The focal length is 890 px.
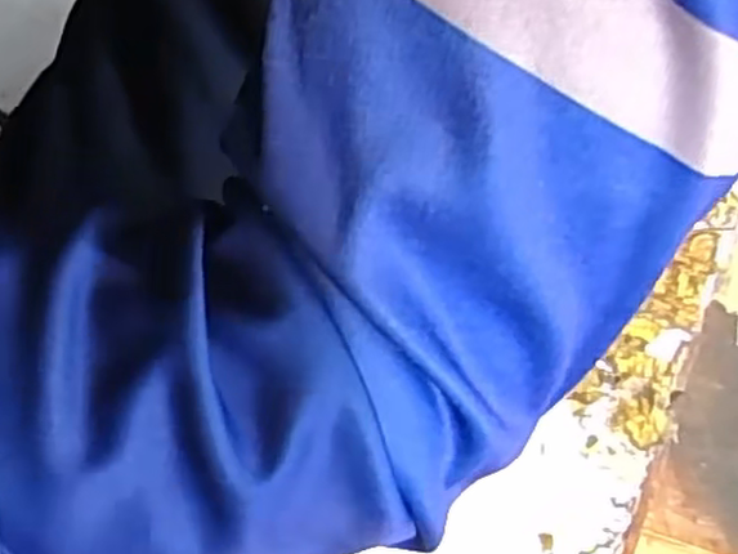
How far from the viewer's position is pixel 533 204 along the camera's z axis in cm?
14.6

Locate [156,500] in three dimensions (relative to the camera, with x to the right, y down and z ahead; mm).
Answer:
(-37, 38, 145)

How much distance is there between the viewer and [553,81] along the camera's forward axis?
0.138 meters

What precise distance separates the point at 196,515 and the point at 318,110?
0.232 ft

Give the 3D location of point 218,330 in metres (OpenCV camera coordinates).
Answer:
(-0.026, 0.009, 0.150)

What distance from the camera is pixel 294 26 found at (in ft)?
0.498

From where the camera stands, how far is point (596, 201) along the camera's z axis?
149mm

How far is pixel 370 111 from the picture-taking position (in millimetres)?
144

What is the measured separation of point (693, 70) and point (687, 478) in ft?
2.136

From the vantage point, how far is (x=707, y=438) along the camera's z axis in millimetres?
743

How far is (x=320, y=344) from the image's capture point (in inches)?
6.03

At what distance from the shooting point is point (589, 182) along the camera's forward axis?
146 mm

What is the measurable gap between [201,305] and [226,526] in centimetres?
3.9

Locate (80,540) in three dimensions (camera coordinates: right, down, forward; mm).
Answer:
(-51, 46, 146)

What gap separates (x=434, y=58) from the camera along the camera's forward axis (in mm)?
140
